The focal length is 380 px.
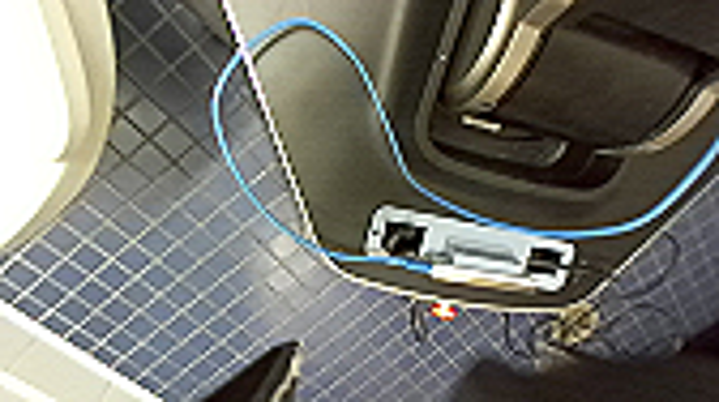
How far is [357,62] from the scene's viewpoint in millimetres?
317

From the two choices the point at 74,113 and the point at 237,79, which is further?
the point at 237,79

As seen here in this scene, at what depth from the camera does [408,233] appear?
366mm

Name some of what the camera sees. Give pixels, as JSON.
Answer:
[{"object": "thin blue cable", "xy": [233, 164]}]

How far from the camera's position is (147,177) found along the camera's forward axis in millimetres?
649

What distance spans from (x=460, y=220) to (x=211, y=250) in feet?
1.655

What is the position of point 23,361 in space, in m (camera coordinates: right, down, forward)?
(-0.601, 0.273, 0.692)

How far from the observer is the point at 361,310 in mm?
827

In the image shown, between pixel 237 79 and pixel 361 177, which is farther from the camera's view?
pixel 237 79

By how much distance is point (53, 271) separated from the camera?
675 mm

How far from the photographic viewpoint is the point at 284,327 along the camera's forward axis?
31.69 inches

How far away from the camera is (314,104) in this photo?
0.324 metres

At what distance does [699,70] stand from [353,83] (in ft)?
0.824

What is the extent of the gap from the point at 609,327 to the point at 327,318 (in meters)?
0.731

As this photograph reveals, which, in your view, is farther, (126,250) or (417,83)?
(126,250)

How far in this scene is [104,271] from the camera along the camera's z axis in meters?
0.691

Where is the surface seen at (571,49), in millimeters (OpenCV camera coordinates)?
(142, -106, 249)

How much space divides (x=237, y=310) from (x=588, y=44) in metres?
0.717
